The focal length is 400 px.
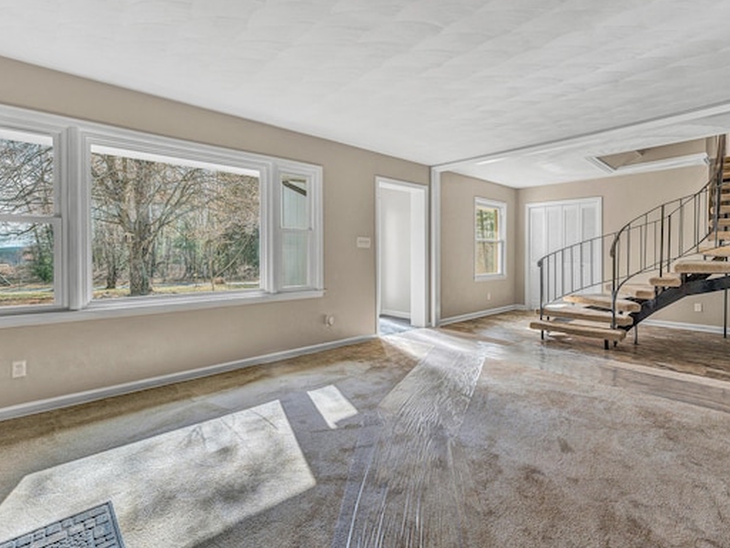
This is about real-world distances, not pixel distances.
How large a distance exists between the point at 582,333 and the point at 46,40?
18.7 feet

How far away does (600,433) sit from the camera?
101 inches

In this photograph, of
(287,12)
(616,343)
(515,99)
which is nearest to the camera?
(287,12)

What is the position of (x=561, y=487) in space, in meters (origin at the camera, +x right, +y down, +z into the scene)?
(1.00, 1.08, 2.00)

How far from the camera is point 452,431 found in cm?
265

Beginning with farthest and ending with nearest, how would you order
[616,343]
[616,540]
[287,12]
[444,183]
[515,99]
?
[444,183], [616,343], [515,99], [287,12], [616,540]

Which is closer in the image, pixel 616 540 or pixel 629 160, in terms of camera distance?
pixel 616 540

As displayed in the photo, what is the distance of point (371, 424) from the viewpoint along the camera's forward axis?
9.08 feet

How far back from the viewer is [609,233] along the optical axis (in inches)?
263

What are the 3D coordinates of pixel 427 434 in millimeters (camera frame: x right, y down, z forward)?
(411, 1045, 2611)

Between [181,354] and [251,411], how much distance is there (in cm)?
113

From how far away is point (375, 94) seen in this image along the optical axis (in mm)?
3381

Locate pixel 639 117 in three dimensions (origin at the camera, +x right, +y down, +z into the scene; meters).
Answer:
(2.78, -1.58, 3.84)

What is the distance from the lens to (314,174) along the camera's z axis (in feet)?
15.3

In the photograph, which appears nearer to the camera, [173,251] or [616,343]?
[173,251]

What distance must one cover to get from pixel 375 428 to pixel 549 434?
44.7 inches

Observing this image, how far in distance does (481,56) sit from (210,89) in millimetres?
2202

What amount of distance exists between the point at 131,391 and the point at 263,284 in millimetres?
1526

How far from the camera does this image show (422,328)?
6.06 metres

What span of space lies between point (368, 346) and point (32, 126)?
148 inches

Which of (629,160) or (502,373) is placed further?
(629,160)

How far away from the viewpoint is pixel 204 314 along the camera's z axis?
387 cm

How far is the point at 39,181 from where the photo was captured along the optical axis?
121 inches
